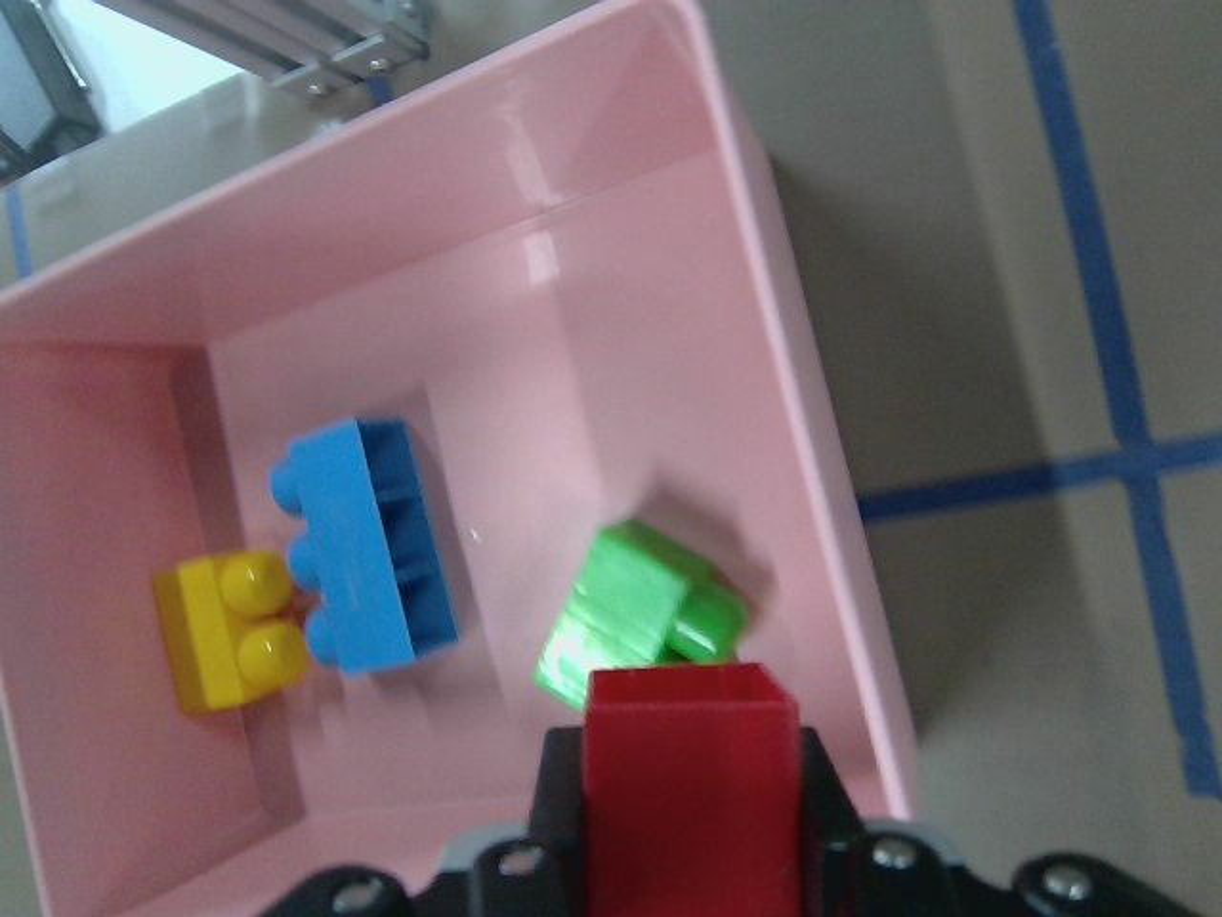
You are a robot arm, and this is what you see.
Edge to edge, the yellow block at <235, 650> spans 2.1 inches.
The distance of the yellow block at <235, 650> from the green block at <646, 602> is about 7.7 inches.
